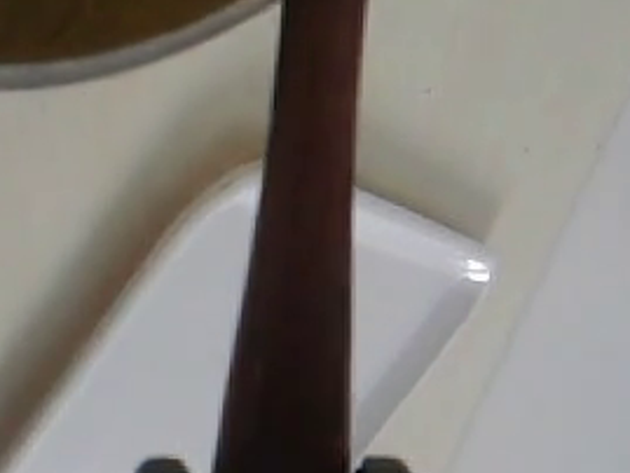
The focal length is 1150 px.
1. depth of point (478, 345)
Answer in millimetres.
591 mm
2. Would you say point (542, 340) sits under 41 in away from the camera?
Yes
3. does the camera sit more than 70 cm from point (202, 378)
No
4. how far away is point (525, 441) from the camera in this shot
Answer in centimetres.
65.0 cm
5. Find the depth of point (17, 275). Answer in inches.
9.8 in
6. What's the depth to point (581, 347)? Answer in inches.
23.2 in
